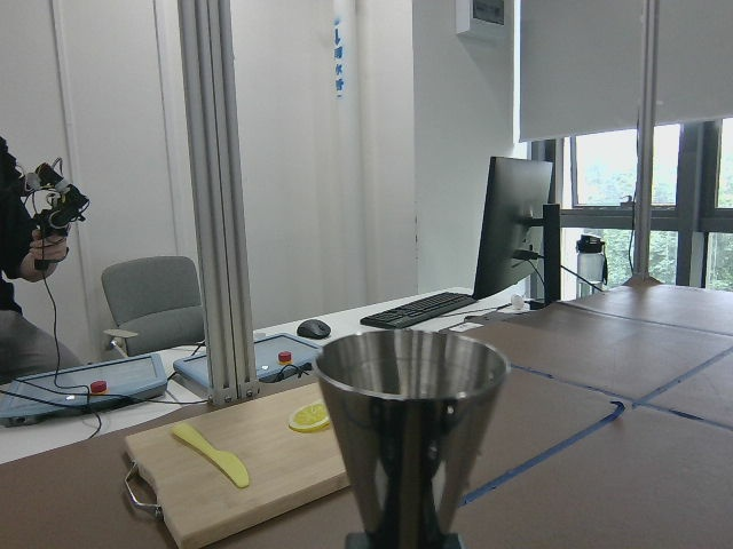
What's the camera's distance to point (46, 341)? I'd say 137.1 centimetres.
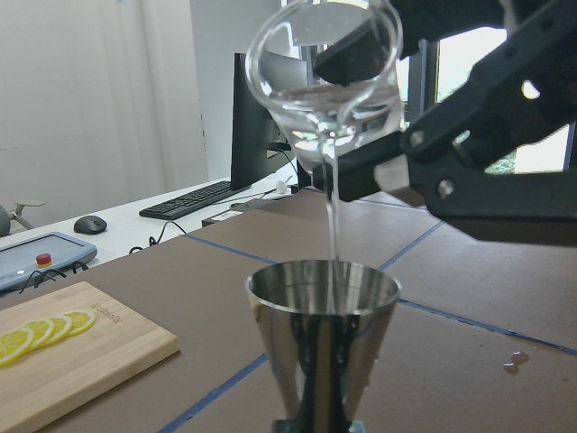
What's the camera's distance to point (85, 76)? I'd say 250.6 centimetres.
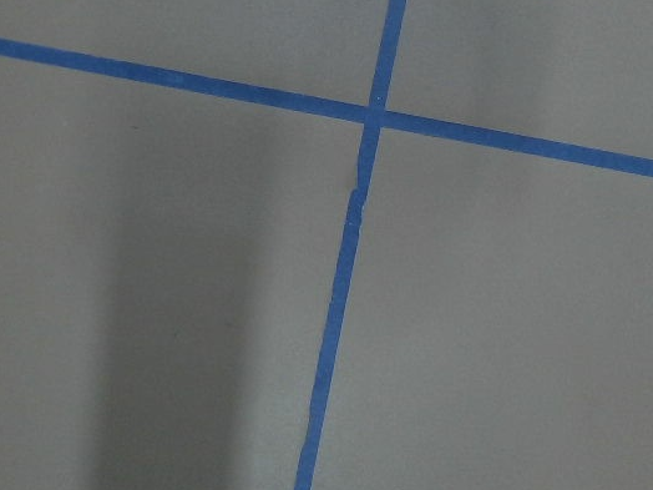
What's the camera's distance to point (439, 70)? I'd say 34.4 centimetres.
